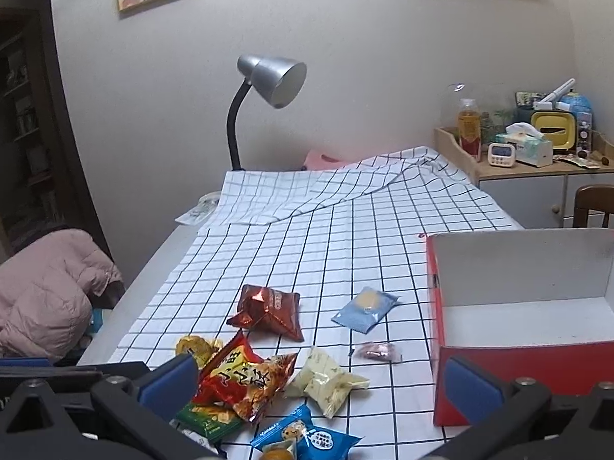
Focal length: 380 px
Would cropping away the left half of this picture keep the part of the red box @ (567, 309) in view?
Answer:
Yes
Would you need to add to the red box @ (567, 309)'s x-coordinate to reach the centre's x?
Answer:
No
